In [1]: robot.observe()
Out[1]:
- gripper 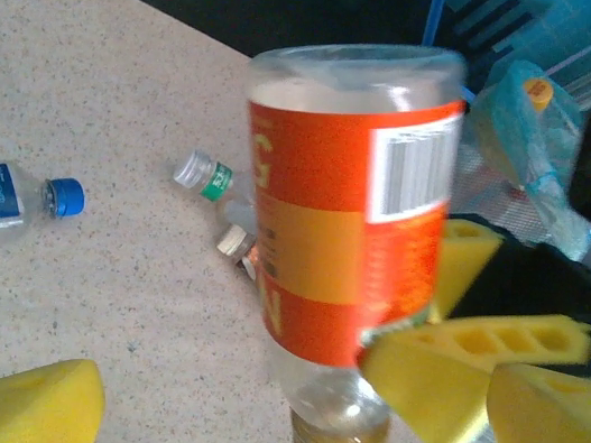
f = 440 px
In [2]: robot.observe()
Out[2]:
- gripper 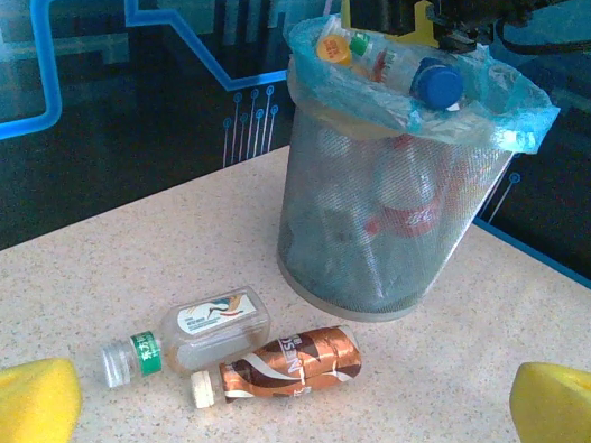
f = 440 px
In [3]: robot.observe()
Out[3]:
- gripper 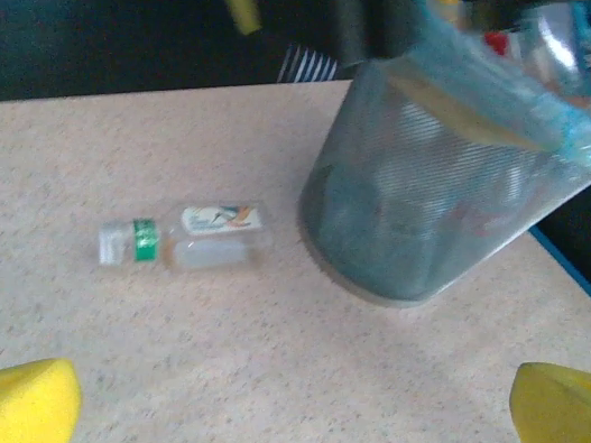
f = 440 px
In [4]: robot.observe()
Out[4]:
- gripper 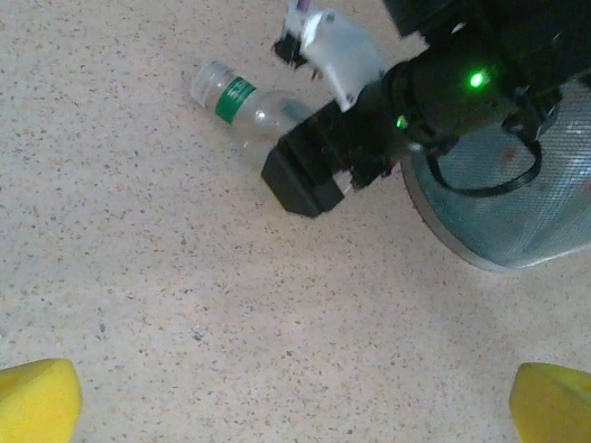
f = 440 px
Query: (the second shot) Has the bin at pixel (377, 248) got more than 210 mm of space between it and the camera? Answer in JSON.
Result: {"result": true}
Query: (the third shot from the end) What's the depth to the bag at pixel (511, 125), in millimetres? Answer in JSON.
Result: {"result_mm": 356}
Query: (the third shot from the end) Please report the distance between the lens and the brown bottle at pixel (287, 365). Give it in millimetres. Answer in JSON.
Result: {"result_mm": 406}
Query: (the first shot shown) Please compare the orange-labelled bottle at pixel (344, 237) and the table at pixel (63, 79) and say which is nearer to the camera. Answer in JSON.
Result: {"result": "orange-labelled bottle"}
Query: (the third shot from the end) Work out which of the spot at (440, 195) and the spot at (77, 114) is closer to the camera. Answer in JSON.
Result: {"result": "spot at (440, 195)"}
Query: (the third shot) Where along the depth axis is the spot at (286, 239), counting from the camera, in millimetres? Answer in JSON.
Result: {"result_mm": 509}
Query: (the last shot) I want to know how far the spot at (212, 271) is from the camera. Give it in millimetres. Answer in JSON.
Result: {"result_mm": 336}
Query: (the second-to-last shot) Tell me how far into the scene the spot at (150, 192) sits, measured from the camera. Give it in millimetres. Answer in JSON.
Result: {"result_mm": 483}
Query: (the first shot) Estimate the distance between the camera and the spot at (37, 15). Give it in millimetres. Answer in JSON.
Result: {"result_mm": 429}
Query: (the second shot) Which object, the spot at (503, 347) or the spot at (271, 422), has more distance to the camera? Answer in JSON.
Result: {"result": "spot at (503, 347)"}
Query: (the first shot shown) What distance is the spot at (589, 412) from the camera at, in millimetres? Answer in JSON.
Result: {"result_mm": 68}
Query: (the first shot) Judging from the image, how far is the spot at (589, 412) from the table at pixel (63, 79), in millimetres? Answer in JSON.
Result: {"result_mm": 477}
